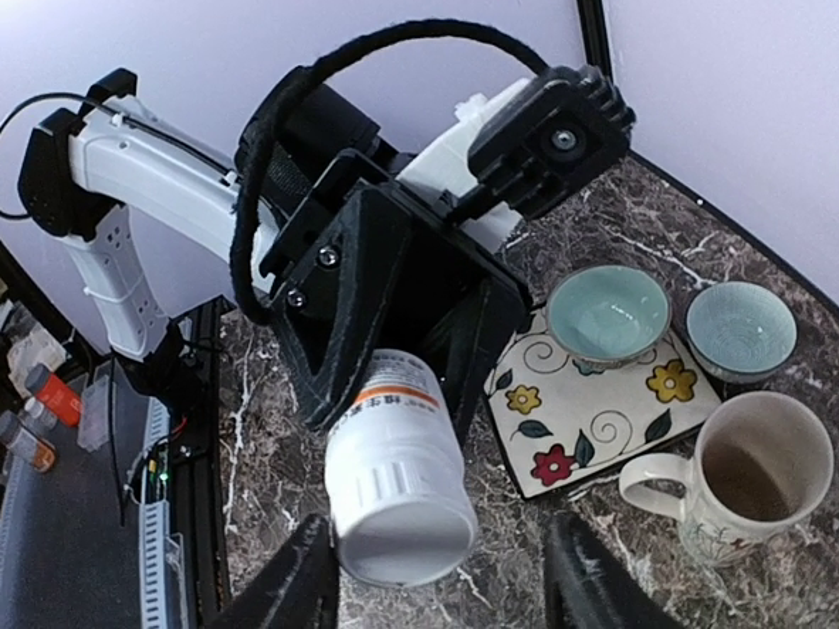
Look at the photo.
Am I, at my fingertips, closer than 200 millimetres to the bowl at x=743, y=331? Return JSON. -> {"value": false}
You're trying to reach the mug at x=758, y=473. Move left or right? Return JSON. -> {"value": "right"}
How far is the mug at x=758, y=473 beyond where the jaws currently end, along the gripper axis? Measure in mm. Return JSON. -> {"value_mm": 143}
